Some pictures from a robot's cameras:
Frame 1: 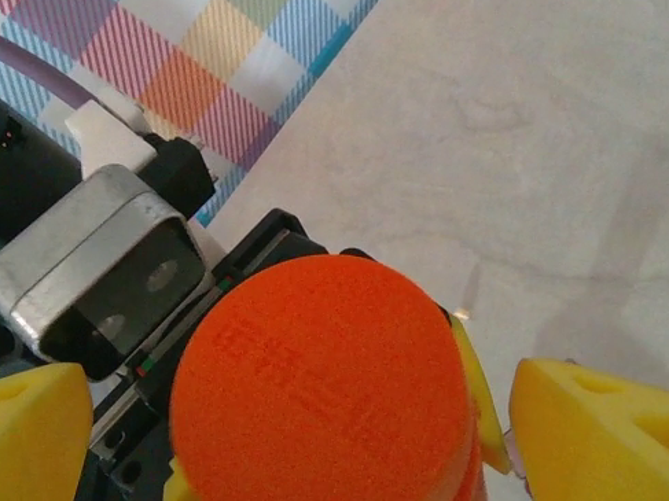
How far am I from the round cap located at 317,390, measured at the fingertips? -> about 1.0 cm
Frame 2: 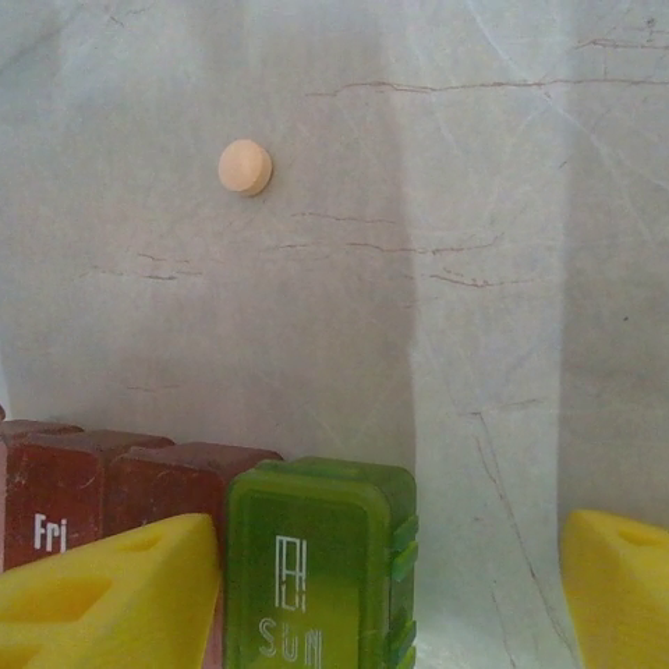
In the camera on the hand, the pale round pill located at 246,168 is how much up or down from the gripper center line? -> 5.3 cm up
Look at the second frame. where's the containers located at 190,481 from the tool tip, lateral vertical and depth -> 3.4 cm to the left / 0.9 cm up / 0.5 cm forward
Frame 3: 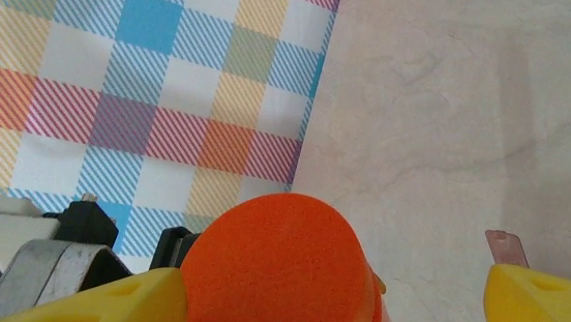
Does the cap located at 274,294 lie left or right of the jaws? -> left
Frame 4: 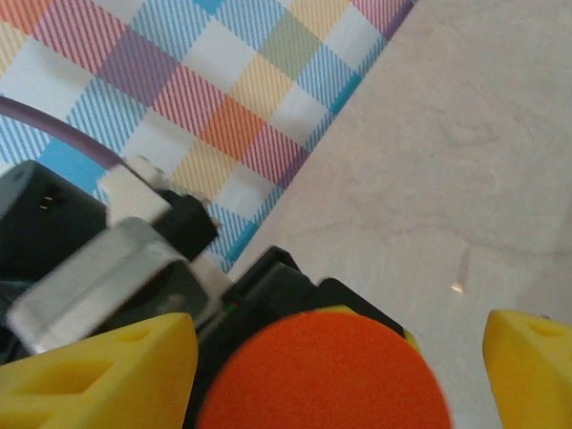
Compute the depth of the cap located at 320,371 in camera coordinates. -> about 8.4 cm
